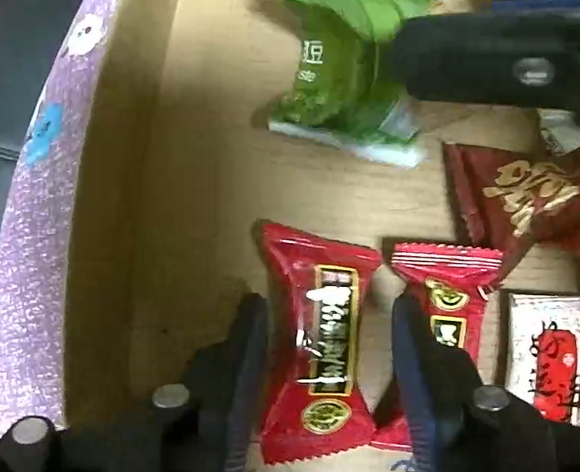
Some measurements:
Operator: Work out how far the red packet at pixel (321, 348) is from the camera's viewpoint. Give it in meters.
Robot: 0.124
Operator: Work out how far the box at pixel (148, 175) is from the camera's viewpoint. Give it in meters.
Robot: 0.141
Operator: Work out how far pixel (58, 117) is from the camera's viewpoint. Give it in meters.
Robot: 0.150
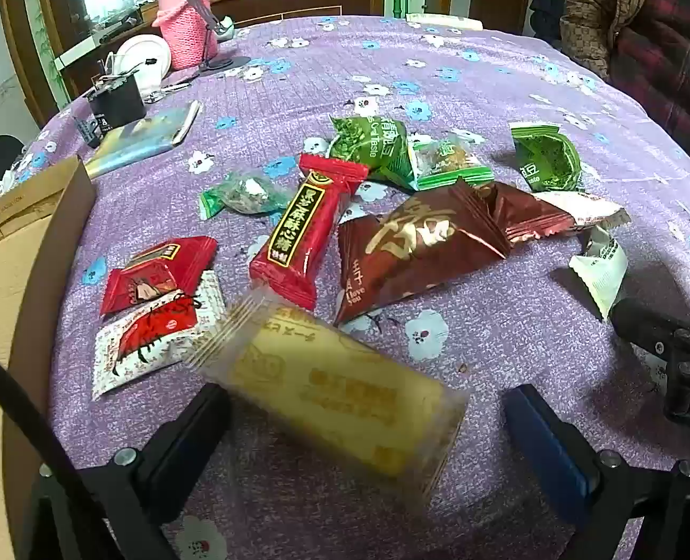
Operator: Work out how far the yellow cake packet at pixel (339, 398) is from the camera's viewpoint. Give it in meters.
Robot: 0.095
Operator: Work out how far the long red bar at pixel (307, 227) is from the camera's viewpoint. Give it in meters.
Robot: 0.133
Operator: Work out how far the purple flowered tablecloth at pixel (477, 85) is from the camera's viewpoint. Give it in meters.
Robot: 0.277
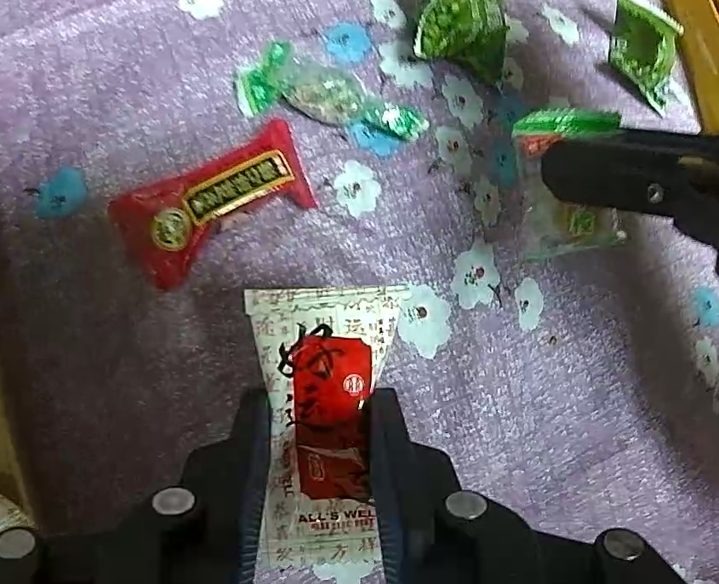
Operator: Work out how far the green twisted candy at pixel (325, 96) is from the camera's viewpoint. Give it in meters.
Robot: 0.179
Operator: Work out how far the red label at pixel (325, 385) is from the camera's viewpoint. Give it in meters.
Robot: 0.119
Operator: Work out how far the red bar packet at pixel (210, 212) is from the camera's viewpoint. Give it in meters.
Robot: 0.161
